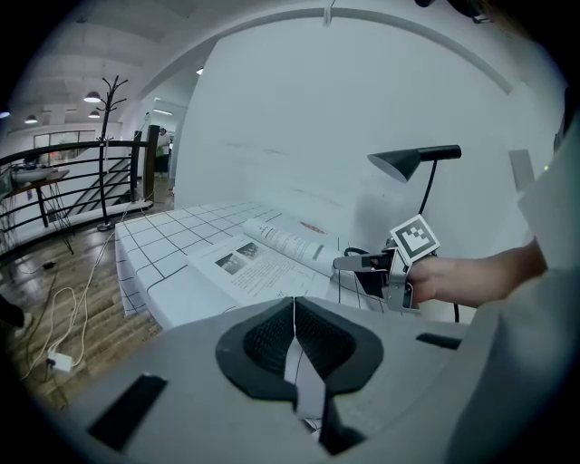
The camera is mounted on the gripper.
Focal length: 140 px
the book seen at (264, 258) depth from viewpoint	12 inches
viewer distance to point (254, 185)	29 inches
point (168, 277) distance from viewpoint	7 inches
point (247, 274) depth value	10 inches
point (351, 153) depth value	21 inches
